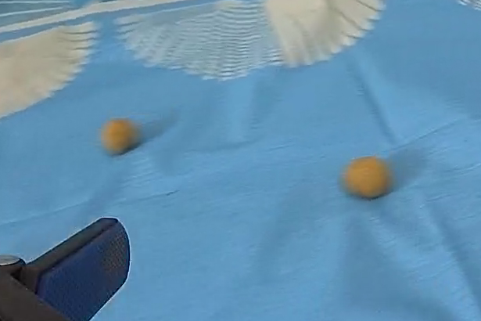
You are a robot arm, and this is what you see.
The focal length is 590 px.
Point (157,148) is 0.0cm above the bed.
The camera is 26.4cm above the bed.
